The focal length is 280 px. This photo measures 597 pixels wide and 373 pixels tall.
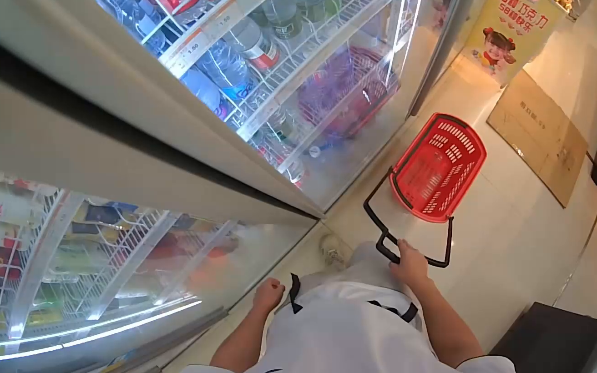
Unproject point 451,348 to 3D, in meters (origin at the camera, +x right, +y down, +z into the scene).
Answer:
(0.284, 0.313, 0.404)

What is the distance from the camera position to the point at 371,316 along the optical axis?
0.393 m

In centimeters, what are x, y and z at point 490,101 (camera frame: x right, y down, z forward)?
(119.9, -49.7, 138.3)

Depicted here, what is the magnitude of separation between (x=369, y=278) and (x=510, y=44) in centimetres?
150.1

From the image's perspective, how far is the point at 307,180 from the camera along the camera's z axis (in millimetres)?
1126

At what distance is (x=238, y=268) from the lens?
111.8cm

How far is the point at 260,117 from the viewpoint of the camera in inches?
22.40

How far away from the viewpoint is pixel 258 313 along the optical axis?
61.4 cm

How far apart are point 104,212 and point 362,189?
4.080 feet

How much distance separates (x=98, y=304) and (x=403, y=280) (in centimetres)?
79.8

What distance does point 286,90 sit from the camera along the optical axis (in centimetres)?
56.8

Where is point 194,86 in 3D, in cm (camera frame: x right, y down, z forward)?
(-18.1, -17.1, 43.9)

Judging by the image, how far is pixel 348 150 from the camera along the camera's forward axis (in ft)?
4.033

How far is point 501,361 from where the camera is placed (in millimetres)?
265

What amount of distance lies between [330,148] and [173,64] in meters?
0.872

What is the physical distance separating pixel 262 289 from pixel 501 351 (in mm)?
1869

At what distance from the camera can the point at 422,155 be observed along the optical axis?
137.6 centimetres
